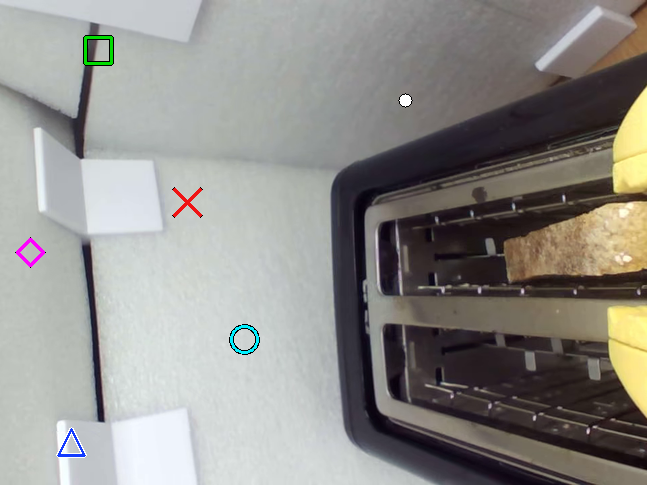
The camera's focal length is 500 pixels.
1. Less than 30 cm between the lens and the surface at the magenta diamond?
No
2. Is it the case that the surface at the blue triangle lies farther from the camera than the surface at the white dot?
No
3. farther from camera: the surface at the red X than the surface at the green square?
Yes
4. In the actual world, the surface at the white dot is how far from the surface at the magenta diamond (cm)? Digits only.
37.4
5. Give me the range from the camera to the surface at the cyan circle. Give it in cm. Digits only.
47.5
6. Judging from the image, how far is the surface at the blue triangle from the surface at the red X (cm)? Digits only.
24.8
